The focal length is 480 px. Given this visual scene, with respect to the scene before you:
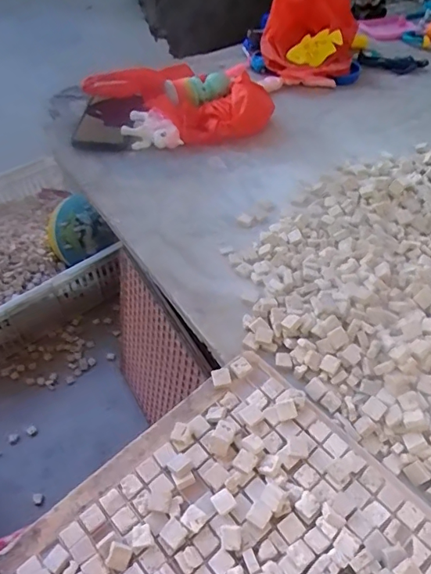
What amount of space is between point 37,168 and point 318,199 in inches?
31.45

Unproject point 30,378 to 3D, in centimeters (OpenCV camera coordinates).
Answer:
(-38.3, 19.0, 100.0)

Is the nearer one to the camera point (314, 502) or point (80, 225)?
point (314, 502)

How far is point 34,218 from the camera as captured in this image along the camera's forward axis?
1153 mm

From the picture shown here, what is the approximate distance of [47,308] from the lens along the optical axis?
1.008 m

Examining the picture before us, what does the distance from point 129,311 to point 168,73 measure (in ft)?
1.291

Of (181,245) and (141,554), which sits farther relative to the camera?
(181,245)

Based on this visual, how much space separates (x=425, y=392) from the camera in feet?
1.320

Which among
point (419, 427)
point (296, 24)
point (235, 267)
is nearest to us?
point (419, 427)

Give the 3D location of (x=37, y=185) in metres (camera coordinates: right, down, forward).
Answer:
(-0.438, -0.249, 1.188)

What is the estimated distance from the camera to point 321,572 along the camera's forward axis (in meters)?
0.327

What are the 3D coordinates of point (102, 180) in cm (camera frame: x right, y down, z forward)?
(-14.9, -14.1, 64.1)

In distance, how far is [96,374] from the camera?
3.361ft

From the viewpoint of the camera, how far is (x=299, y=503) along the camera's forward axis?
35.9 cm

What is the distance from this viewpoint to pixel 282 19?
2.581 ft

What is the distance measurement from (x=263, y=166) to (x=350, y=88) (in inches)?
10.75

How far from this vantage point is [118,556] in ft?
1.135

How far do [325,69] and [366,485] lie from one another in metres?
0.696

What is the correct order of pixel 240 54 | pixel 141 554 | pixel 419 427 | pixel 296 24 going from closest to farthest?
pixel 141 554
pixel 419 427
pixel 296 24
pixel 240 54

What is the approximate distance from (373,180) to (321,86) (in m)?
0.289

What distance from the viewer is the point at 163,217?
0.602 meters

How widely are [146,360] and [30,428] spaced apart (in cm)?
28.4

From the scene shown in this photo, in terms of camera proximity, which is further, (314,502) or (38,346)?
(38,346)
